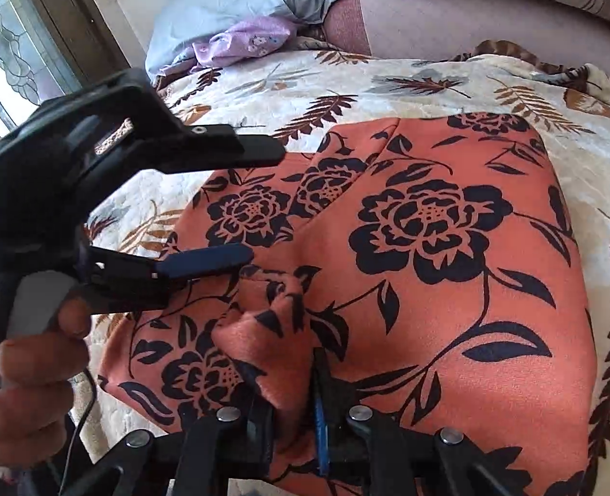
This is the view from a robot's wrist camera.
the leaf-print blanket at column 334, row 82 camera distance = 43.1 cm.
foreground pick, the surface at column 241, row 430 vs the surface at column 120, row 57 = The surface at column 241, row 430.
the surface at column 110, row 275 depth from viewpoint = 14.3 cm.
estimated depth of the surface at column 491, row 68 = 38.5 cm.
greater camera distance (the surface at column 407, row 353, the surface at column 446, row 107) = The surface at column 446, row 107.
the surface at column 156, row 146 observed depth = 10.0 cm.
